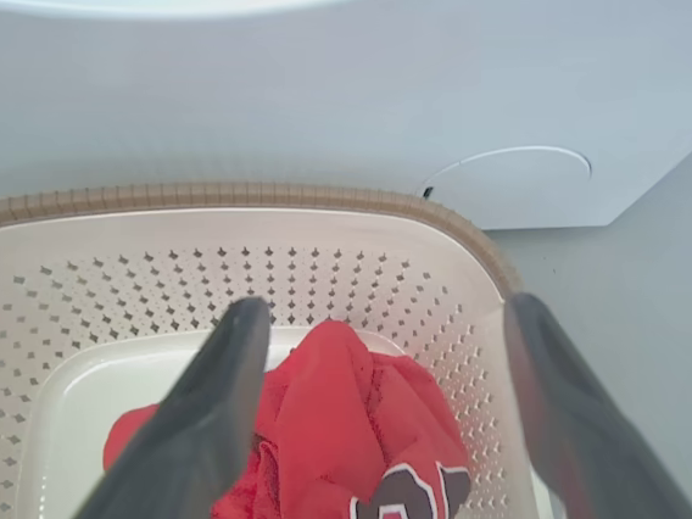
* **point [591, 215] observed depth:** 416 millimetres
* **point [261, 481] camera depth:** 288 millimetres
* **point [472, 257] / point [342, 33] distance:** 124 millimetres
